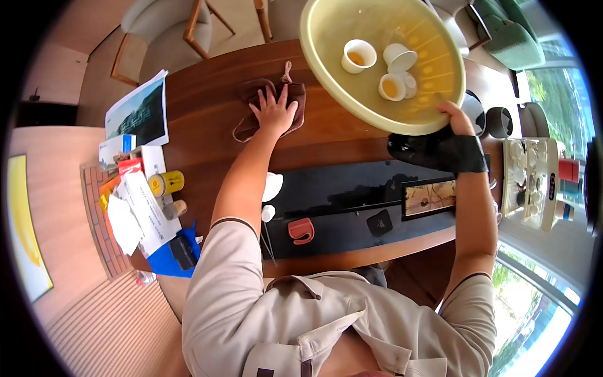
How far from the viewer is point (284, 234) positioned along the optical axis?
1.736 feet

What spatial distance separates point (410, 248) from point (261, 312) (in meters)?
0.620

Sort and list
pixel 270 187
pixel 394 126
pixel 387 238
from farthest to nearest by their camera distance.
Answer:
pixel 387 238 → pixel 270 187 → pixel 394 126

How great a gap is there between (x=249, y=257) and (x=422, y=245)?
65.0cm

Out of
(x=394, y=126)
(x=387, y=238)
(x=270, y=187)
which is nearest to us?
(x=394, y=126)

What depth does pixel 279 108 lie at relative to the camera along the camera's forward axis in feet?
1.552

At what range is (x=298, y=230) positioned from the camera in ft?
1.724

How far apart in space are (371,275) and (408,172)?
391 mm

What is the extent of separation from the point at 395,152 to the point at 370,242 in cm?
28.6

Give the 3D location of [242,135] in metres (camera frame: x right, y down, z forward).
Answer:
(-0.178, -0.143, 0.516)

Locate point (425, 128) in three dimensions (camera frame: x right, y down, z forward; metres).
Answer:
(0.204, -0.099, 0.272)

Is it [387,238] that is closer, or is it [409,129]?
[409,129]

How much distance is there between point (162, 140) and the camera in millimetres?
516

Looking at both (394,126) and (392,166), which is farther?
(392,166)

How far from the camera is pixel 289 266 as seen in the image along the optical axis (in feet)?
1.817

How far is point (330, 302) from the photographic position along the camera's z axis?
9.32 inches

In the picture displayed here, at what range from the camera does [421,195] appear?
52.5 cm

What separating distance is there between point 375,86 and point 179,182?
0.606 meters

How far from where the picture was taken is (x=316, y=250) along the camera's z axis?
0.561 metres

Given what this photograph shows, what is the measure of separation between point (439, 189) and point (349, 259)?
0.378 m

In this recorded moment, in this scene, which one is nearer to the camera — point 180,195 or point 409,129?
point 409,129

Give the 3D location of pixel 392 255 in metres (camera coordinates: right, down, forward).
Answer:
(0.308, 0.242, 0.602)

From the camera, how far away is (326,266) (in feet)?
1.897
